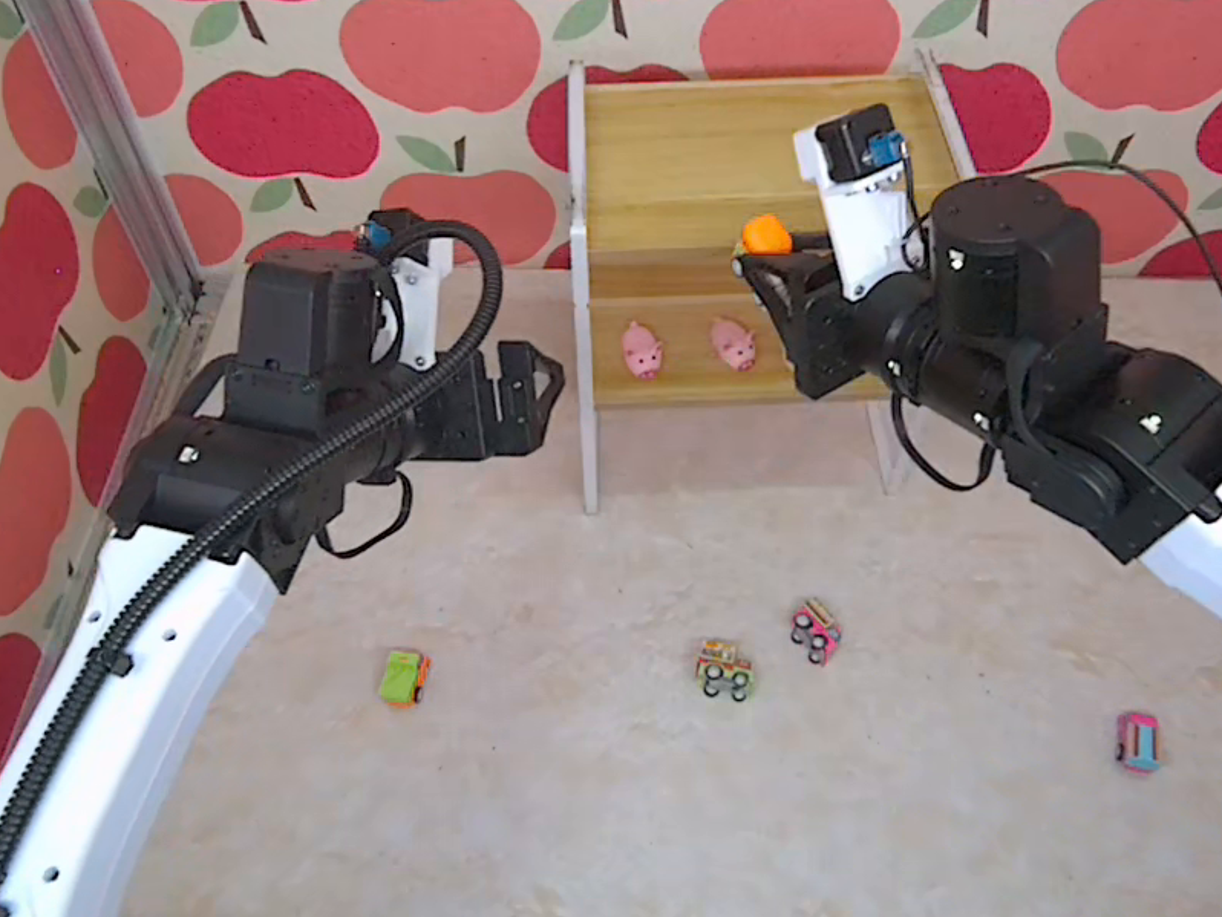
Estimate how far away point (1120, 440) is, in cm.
46.7
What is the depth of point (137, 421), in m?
1.183
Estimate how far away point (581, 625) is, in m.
0.976
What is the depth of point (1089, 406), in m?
0.492
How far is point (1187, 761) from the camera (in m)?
0.899
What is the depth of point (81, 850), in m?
0.412
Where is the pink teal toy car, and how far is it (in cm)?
(1141, 746), 87.5 cm
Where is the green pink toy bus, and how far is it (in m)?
(720, 671), 0.915 m
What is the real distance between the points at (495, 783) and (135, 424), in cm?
58.0
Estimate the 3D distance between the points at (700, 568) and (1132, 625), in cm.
38.0
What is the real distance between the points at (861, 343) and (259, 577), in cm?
31.3
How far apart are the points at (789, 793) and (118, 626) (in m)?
0.587
